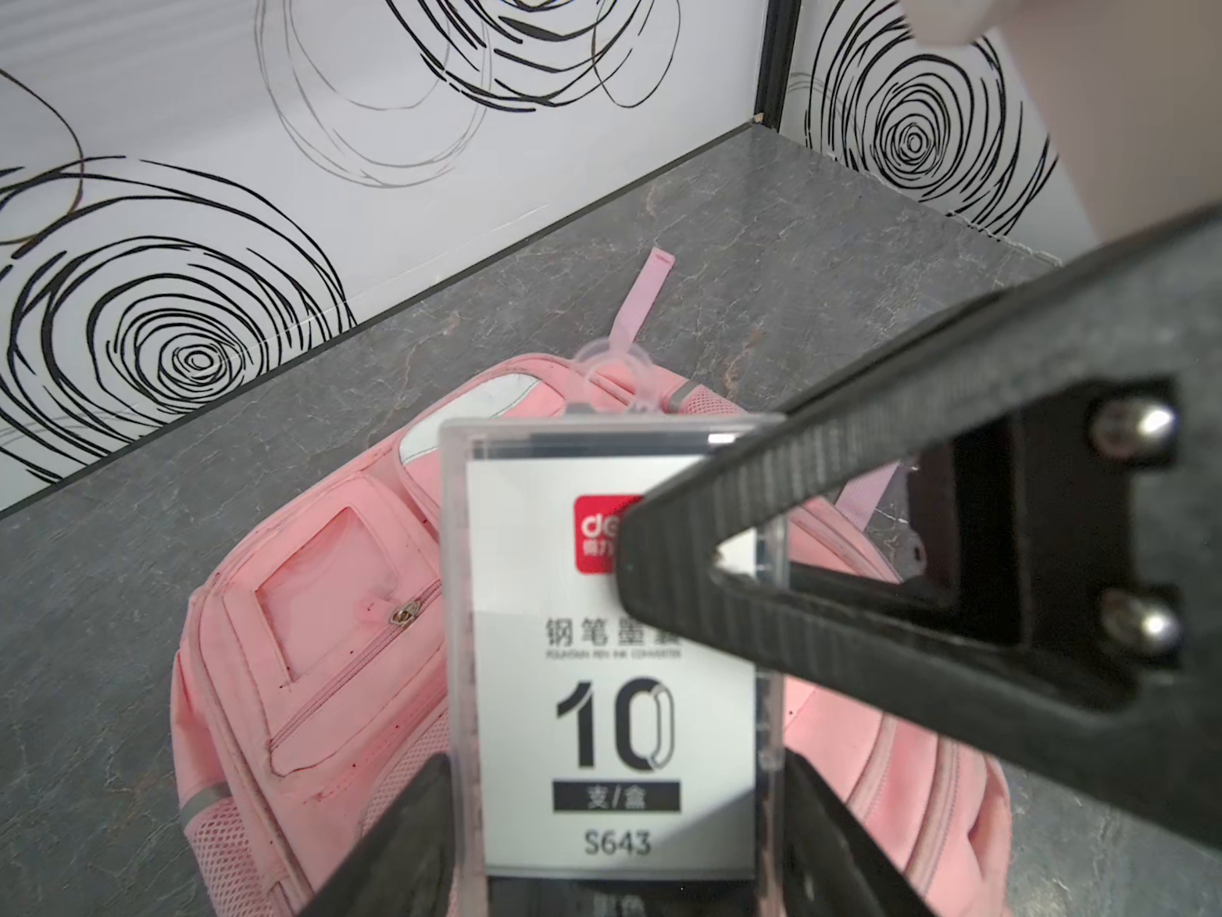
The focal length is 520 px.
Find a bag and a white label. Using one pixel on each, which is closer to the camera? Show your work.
Bag: at (308, 685), depth ≈ 26.5 cm
White label: at (616, 711), depth ≈ 8.6 cm
Compare the depths: 8.6 < 26.5
Closer to the camera: white label
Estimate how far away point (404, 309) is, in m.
0.577
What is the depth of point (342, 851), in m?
0.232
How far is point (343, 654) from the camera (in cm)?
26.8
